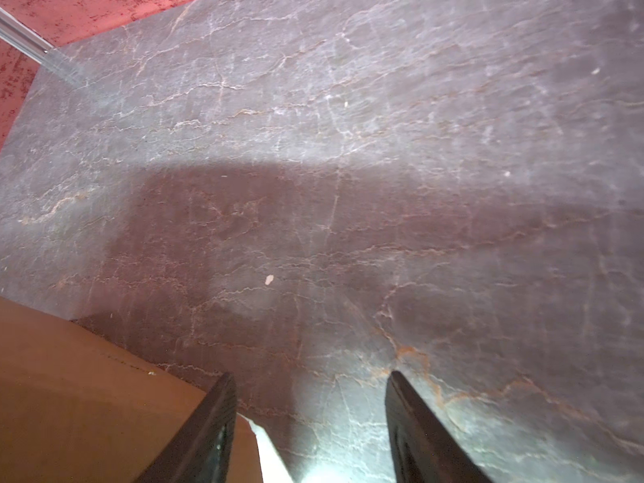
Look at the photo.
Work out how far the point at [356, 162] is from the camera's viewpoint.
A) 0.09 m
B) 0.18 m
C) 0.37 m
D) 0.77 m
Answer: B
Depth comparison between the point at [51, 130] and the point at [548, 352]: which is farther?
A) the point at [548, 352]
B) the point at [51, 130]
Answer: B
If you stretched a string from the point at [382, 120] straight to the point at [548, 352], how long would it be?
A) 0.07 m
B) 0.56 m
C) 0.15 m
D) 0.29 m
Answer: C
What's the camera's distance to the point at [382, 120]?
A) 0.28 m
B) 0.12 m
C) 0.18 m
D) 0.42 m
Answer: C
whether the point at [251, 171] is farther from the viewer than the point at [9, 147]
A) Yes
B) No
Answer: B
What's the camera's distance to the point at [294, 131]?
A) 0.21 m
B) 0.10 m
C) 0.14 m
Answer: A
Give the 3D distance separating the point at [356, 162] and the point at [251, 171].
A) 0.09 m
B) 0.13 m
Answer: A
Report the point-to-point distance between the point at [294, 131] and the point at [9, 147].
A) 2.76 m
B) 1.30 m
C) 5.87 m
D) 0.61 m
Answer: D
